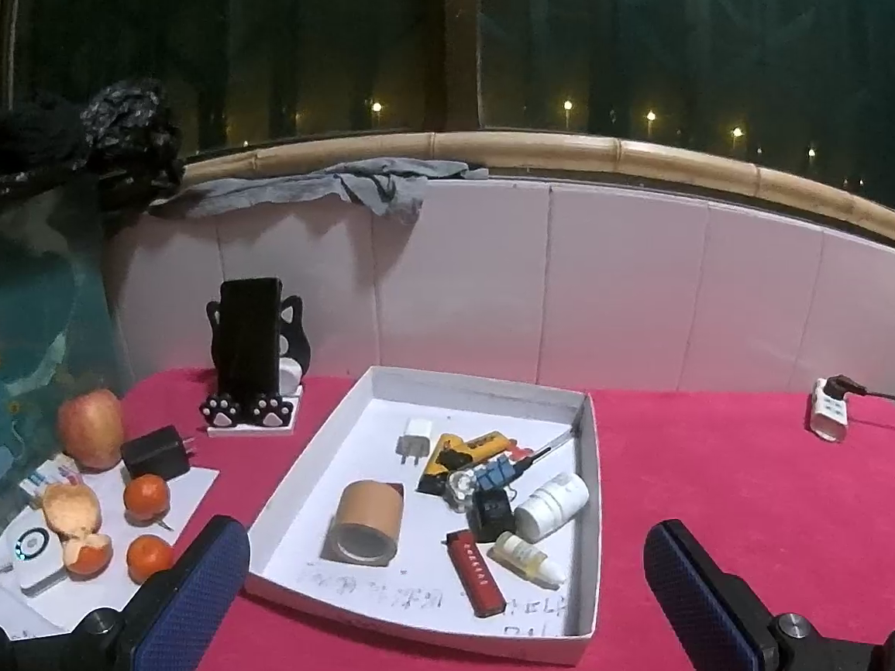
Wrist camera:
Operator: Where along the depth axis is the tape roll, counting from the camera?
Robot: 0.335 m
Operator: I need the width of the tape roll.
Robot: 0.050 m
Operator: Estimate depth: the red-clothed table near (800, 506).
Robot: 0.388 m
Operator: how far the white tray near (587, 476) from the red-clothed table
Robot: 0.245 m
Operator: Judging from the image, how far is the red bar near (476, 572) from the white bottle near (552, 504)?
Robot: 0.085 m
